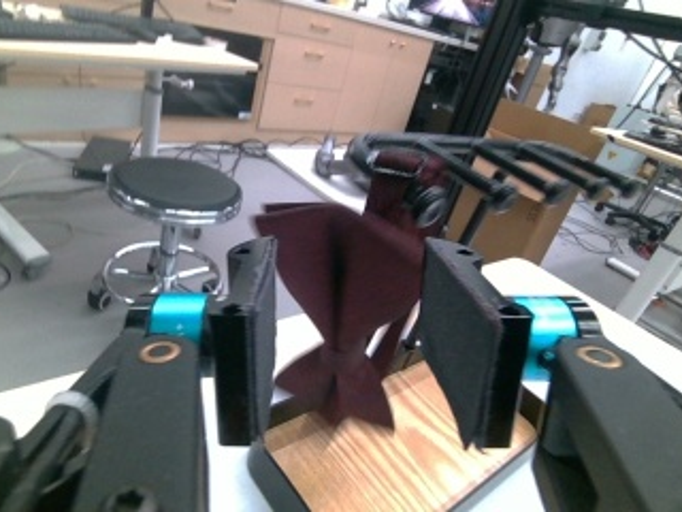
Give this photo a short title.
Robot gripper at a lab rack
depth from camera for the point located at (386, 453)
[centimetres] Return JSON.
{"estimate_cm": 28}
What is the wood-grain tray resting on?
A white table
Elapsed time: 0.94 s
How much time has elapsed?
0.94 s have elapsed.
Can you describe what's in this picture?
A black gripper with teal parts is in front of a dark red bow tie hanging from a black rack above a wood-grain tray, with a round stool, cabinets and a cardboard box in the background.
